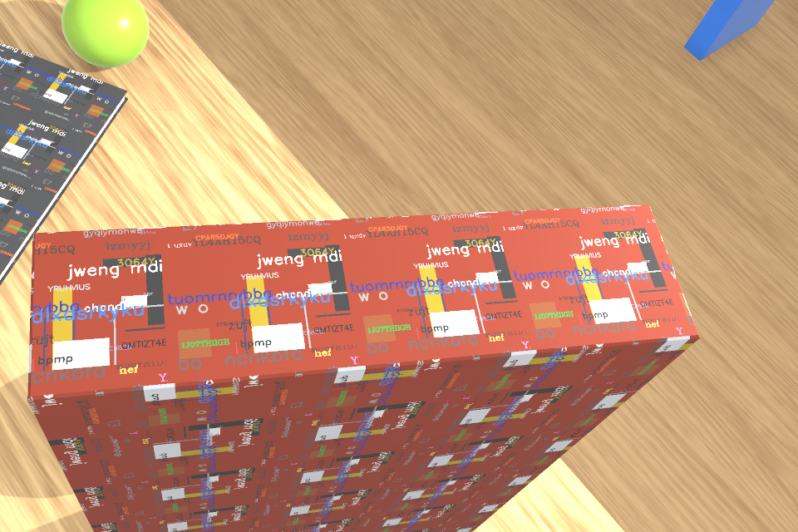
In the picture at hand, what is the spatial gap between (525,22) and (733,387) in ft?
3.387

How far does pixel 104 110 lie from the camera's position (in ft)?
1.960

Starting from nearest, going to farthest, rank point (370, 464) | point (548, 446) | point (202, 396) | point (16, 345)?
1. point (202, 396)
2. point (370, 464)
3. point (548, 446)
4. point (16, 345)

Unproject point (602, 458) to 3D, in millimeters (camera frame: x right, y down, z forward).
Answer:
(381, 361, 1572)

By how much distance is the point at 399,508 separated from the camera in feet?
1.322

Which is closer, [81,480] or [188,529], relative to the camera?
[81,480]

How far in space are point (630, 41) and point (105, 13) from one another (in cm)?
182.7

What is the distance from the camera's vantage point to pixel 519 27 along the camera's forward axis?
2.120 meters

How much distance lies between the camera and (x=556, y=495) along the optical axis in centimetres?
52.9

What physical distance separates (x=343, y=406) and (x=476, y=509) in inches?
7.97

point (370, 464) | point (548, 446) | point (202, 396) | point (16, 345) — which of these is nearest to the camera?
point (202, 396)

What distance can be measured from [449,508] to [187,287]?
0.235m

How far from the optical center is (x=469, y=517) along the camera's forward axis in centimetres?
45.4

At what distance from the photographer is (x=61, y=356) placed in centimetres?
22.2

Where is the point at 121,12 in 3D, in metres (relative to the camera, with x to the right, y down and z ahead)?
(-0.195, -0.179, 0.590)

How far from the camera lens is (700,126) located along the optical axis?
2.067 metres

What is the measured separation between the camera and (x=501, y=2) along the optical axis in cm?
215.4

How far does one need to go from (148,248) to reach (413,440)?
0.123 m

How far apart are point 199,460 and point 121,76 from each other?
1.395 ft

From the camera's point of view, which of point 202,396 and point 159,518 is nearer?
point 202,396

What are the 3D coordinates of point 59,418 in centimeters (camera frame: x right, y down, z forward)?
(-9.3, 4.2, 22.9)

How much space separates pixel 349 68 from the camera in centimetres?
193.8
